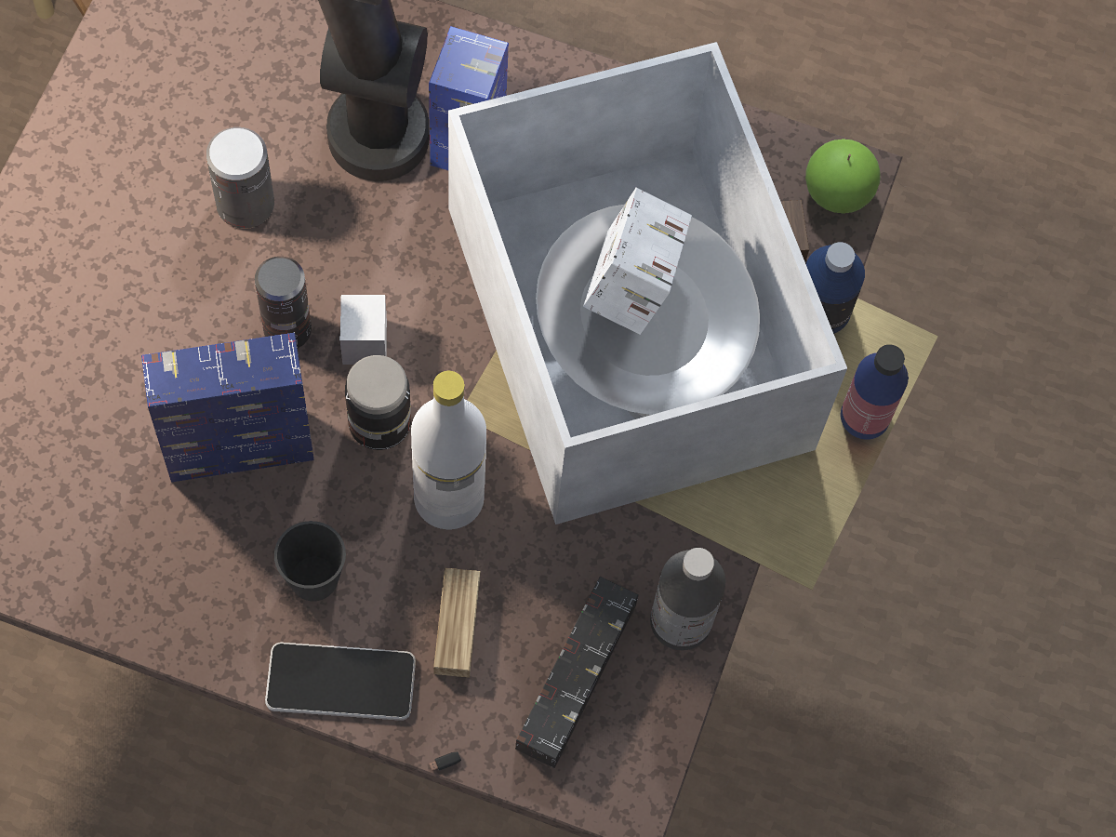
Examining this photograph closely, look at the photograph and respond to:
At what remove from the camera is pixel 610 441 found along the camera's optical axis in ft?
7.501

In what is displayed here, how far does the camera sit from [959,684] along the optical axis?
329.9 cm

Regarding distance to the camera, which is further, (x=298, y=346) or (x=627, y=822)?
(x=298, y=346)

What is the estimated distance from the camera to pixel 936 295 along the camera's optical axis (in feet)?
11.615

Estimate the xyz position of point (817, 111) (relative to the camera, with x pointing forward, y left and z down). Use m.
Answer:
(3.659, -0.414, -0.492)

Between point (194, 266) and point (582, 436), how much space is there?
0.558 metres

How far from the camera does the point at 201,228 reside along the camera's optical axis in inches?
101.83

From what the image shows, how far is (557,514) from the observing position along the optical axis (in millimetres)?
2438

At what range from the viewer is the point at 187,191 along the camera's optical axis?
8.543 ft

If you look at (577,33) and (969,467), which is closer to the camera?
(969,467)

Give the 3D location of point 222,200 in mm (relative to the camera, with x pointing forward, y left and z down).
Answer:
(2534, 371, -242)

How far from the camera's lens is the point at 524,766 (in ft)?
7.749

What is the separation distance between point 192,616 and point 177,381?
27.4 centimetres

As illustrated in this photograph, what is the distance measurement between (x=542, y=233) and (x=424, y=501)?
37.4cm

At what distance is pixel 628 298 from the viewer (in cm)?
235.8

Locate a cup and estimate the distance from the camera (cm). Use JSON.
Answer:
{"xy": [311, 559], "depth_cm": 243.5}

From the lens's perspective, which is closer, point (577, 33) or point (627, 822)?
point (627, 822)

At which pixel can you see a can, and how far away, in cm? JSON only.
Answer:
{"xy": [283, 298], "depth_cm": 241.2}

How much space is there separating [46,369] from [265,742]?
887 millimetres
